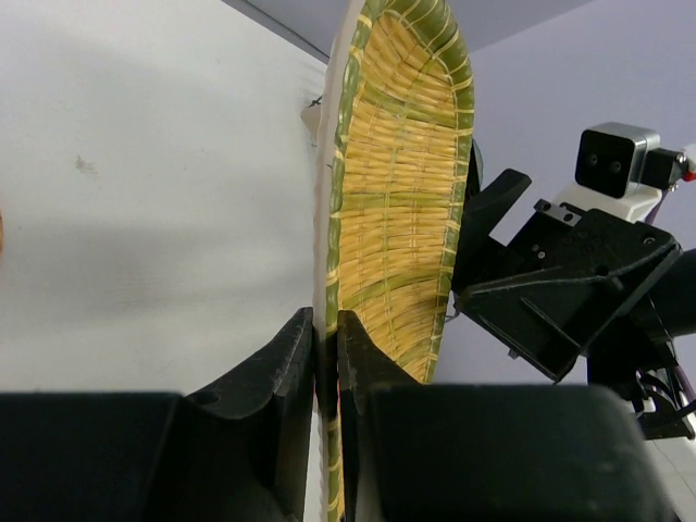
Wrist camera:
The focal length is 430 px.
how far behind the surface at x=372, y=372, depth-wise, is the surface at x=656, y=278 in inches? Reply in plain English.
The surface at x=656, y=278 is farther by 5.5 inches.

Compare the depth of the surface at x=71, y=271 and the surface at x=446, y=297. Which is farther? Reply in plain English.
the surface at x=71, y=271

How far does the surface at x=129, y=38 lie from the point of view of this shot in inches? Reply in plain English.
About 17.0 inches.

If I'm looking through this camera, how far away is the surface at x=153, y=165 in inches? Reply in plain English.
Looks like 16.9 inches.

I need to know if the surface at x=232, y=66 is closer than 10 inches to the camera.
no

